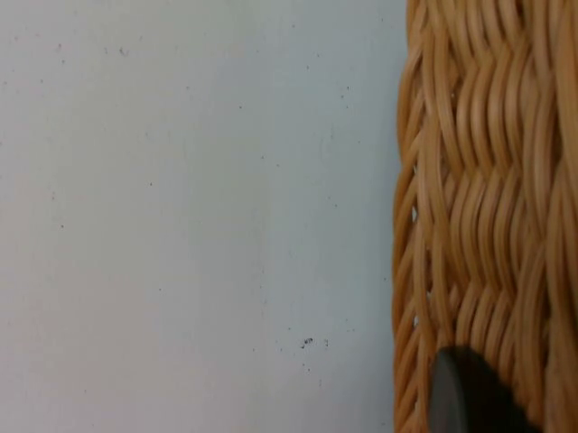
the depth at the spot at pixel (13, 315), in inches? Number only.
7.6
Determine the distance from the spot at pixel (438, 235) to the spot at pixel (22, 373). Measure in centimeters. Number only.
15.0
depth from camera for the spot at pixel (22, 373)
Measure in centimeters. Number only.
19.5
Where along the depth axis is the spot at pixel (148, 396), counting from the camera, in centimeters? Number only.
22.4
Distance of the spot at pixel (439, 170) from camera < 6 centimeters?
nope
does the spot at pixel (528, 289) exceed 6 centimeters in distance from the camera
yep
